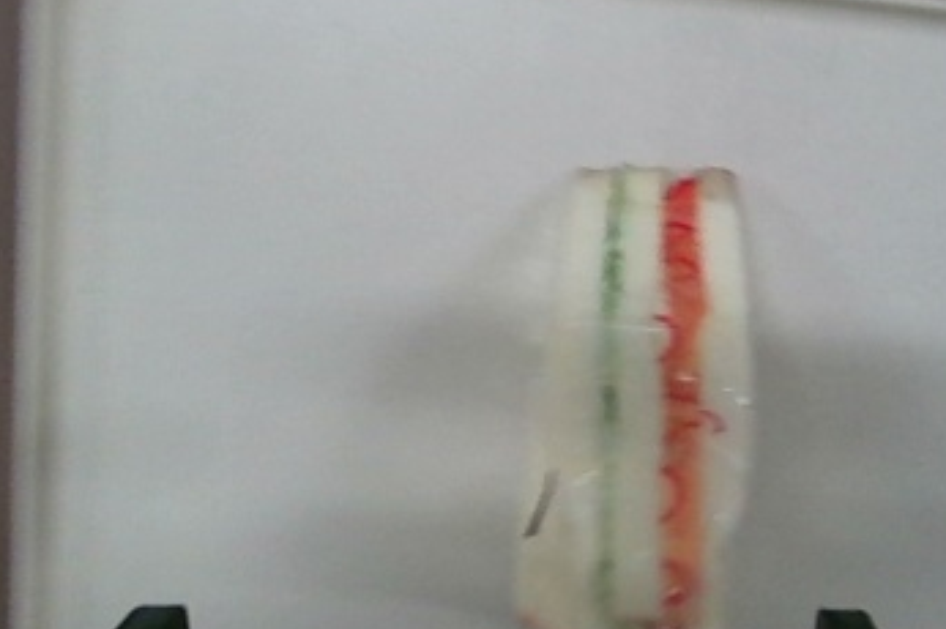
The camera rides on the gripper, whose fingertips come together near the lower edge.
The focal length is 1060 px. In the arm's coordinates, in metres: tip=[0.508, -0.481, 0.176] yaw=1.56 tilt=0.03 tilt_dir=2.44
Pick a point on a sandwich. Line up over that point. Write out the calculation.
Sandwich: at (643, 438)
Going straight down, the gripper lands at: (533, 406)
Gap right in the image ~ 0.028 m
Gap up in the image ~ 0.000 m
Image right, in the arm's axes = (cos(yaw), sin(yaw)) = (cos(1.56), sin(1.56)) = (0.011, 1.000)
Image up, in the arm's axes = (-sin(yaw), cos(yaw)) = (-1.000, 0.011)
Move = gap right * image right + gap up * image up = 0.028 * (0.011, 1.000) + 0.000 * (-1.000, 0.011) = (0.000, 0.028) m
Goal = tip + move = (0.508, -0.481) + (0.000, 0.028) = (0.508, -0.453) m
Distance to move = sqrt(0.000**2 + 0.028**2) = 0.028 m
Lined up to begin with (within 0.02 m)? 0.028 >= 0.02, so no
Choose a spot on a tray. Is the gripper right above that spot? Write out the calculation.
Tray: at (258, 302)
Going straight down, the gripper lands at: (533, 406)
Gap right in the image ~ -0.084 m
Gap up in the image ~ 0.025 m
Image right, in the arm's axes = (cos(yaw), sin(yaw)) = (cos(1.56), sin(1.56)) = (0.011, 1.000)
Image up, in the arm's axes = (-sin(yaw), cos(yaw)) = (-1.000, 0.011)
Move = gap right * image right + gap up * image up = -0.084 * (0.011, 1.000) + 0.025 * (-1.000, 0.011) = (-0.026, -0.084) m
Goal = tip + move = (0.508, -0.481) + (-0.026, -0.084) = (0.482, -0.565) m
Distance to move = sqrt((-0.026)**2 + (-0.084)**2) = 0.088 m
Lined up (within 0.02 m)? 0.088 >= 0.02, so no
